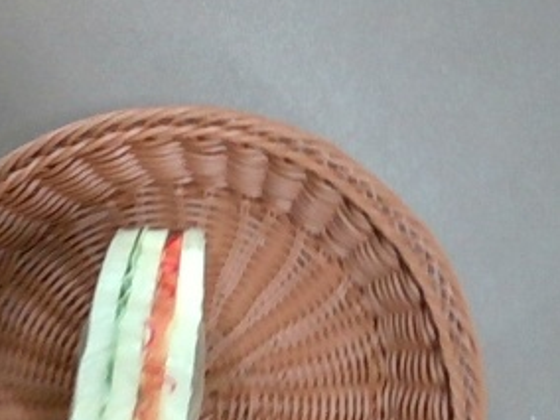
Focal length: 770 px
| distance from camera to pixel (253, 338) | 39.3 centimeters |
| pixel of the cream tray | can't see any cream tray |
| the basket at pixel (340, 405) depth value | 40.4 centimeters |
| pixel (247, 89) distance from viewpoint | 40.8 centimeters |
